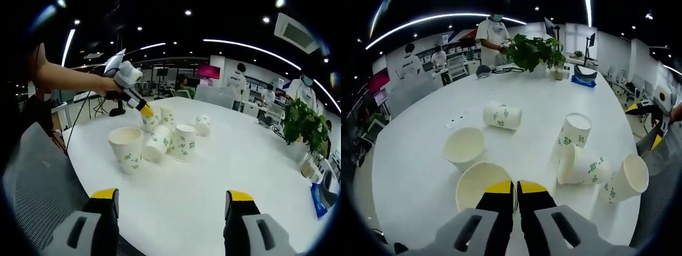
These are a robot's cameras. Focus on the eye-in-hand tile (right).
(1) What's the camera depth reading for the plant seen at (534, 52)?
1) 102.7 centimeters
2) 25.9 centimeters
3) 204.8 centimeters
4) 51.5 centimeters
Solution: 4)
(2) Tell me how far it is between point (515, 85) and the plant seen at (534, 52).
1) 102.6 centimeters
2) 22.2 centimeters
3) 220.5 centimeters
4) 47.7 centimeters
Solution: 2)
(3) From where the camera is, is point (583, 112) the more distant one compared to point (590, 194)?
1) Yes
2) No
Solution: 1)
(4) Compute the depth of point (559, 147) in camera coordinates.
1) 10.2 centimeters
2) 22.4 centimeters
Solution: 2)
